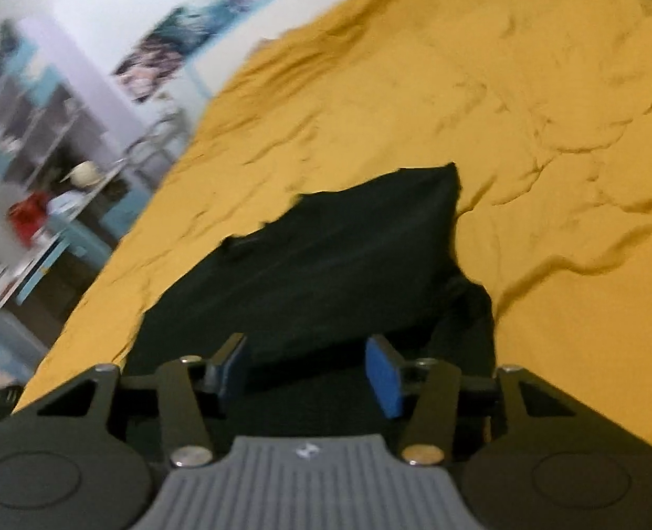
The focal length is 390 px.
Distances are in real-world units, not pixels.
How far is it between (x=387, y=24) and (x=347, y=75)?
0.345 meters

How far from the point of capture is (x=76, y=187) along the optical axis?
2.247 m

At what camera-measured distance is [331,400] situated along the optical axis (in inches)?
11.10

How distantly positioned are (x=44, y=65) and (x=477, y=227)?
242.7 centimetres

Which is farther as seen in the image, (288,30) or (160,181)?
(160,181)

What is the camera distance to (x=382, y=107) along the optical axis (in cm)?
70.1

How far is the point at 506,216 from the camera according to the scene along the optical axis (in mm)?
303

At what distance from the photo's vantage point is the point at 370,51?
4.010ft

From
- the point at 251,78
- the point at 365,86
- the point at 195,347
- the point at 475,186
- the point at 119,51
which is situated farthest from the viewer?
the point at 119,51

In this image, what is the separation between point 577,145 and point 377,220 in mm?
226

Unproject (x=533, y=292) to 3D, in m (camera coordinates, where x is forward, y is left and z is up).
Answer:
(0.240, -0.141, -0.020)

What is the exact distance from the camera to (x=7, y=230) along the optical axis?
2.187 m

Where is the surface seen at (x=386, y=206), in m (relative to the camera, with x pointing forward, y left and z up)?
(0.429, -0.067, 0.064)

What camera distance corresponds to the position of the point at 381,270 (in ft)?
1.147

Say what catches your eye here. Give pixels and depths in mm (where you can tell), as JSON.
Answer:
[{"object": "yellow bedspread", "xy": [576, 133], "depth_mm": 311}, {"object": "cluttered shelf", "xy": [41, 211]}]

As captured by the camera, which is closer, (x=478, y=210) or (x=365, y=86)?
(x=478, y=210)

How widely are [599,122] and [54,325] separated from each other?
118.75 inches

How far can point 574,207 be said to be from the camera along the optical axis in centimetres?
25.8
